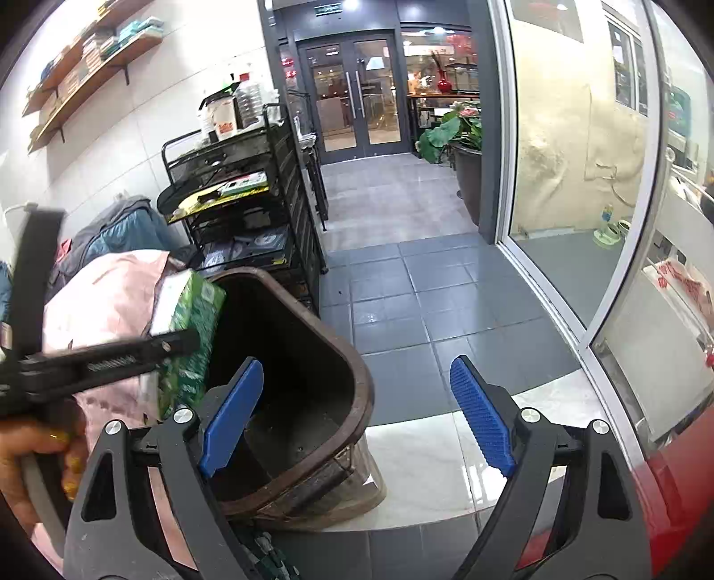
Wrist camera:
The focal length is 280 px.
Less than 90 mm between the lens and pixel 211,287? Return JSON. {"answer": false}
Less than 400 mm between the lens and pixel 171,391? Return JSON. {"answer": true}
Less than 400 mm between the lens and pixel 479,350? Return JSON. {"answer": false}
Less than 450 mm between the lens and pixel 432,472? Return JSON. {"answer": false}
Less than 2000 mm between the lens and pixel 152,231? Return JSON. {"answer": true}
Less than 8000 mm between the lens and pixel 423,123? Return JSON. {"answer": true}
